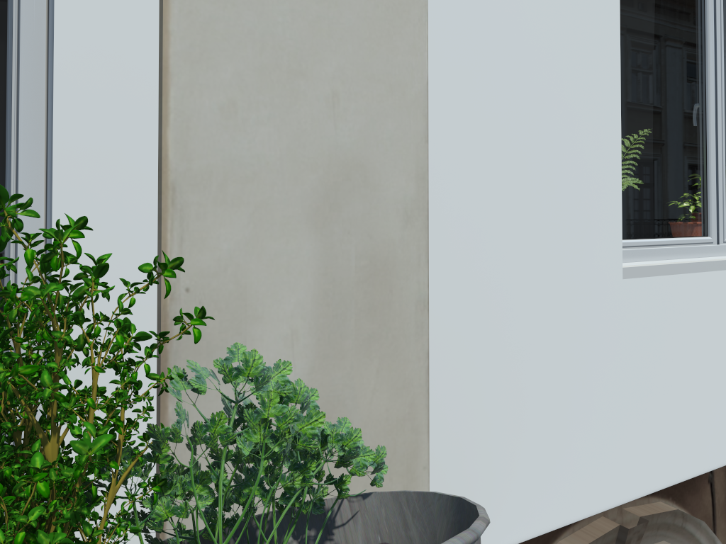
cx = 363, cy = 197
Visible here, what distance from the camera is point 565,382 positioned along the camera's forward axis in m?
1.90

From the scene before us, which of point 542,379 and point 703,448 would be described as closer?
point 542,379

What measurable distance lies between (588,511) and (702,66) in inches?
69.6

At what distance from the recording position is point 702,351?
2.28 meters

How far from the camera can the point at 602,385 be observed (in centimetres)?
199

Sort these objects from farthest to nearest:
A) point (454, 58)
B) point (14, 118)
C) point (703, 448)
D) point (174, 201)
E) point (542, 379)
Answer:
point (703, 448) → point (542, 379) → point (454, 58) → point (14, 118) → point (174, 201)

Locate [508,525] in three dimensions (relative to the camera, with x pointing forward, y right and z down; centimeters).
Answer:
(177, 41, 93)

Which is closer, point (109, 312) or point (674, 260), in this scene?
point (109, 312)

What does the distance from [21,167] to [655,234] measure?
6.96 ft

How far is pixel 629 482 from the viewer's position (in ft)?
6.73

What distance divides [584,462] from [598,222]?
748mm

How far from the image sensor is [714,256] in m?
2.54

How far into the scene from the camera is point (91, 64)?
1230 mm

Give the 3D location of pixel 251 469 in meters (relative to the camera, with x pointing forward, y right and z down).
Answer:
(0.39, -0.07, 0.17)

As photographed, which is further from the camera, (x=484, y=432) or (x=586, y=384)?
(x=586, y=384)

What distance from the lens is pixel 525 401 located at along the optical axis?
182 centimetres

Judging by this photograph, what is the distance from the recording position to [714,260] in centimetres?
236

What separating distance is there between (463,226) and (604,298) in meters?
0.63

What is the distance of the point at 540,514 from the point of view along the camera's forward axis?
6.04 feet

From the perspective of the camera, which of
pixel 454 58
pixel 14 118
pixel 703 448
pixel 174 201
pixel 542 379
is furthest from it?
pixel 703 448

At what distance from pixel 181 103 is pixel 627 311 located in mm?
1591

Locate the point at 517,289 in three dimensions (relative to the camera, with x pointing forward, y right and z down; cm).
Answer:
(181, 45, 27)

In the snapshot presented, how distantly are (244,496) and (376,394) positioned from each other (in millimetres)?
1108
